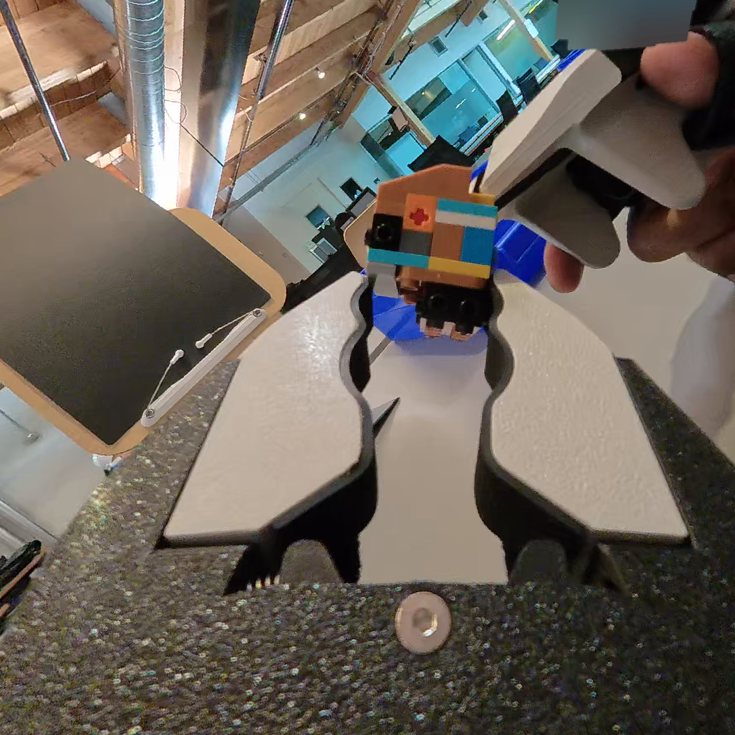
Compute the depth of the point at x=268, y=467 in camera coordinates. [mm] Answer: 77 mm
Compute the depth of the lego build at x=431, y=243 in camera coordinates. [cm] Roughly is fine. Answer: 11 cm
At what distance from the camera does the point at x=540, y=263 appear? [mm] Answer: 419 mm
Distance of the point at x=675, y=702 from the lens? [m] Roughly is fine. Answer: 0.04 m
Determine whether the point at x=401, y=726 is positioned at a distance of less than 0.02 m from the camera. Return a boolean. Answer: False
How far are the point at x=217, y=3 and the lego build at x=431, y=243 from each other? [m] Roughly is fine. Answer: 3.72 m
